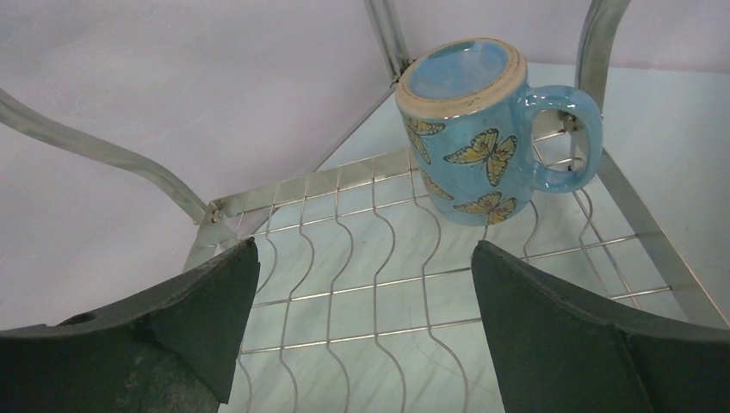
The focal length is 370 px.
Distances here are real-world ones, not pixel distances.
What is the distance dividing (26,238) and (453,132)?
0.414 metres

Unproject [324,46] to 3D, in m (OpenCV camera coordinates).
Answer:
(-0.064, -0.233, 0.537)

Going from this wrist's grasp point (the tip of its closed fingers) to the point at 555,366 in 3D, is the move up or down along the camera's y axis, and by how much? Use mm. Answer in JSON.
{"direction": "down", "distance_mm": 20}

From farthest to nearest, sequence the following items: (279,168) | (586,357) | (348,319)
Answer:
(279,168) > (348,319) > (586,357)

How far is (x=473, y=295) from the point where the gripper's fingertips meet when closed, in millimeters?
140

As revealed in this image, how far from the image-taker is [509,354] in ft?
0.367

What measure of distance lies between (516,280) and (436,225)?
8.19 inches

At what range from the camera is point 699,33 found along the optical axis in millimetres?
367

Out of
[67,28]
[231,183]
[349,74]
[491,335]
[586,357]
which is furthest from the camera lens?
[349,74]

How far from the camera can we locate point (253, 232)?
382 millimetres

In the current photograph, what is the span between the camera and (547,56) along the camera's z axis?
481mm

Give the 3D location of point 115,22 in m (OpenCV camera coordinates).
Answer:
(-0.247, -0.180, 0.359)

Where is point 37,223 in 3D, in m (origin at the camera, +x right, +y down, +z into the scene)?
(-0.325, 0.016, 0.361)

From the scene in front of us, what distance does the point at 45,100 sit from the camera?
0.339 meters

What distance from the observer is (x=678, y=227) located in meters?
0.286

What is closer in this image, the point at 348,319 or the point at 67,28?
the point at 348,319

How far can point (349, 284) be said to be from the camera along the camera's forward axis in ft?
0.990

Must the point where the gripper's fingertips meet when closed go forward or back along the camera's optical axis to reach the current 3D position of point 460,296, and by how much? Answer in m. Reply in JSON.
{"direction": "forward", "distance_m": 0.112}

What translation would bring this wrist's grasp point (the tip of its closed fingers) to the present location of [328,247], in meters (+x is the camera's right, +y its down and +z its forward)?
(-0.034, 0.020, 0.188)

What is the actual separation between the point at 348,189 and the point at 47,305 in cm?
34.0

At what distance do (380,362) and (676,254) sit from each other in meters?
0.189

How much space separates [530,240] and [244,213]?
28.8 centimetres

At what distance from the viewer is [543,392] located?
0.295ft

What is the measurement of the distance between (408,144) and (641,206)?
0.896 ft

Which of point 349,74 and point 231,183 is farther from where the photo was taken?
point 349,74

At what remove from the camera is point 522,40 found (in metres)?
0.487

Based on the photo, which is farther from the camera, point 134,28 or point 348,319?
point 134,28
